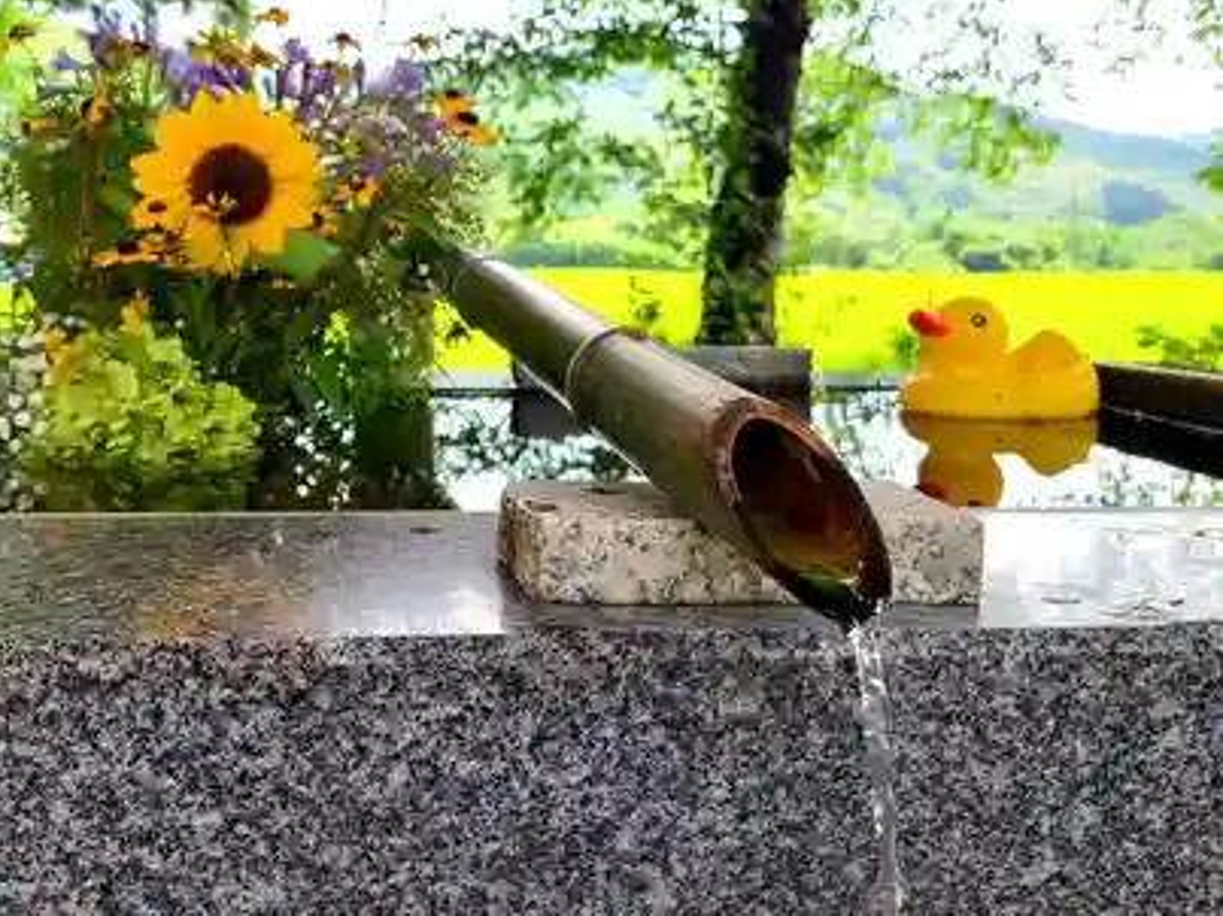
The direct distance between the flower bouquet at (195, 271) and the bamboo water spout at (690, 438) works out to 0.59 metres.
The overall length of the gray stone slab at (699, 562) works out to 0.24 metres.
The distance between the lens and the sunflower at (229, 177) is 1.64 metres.
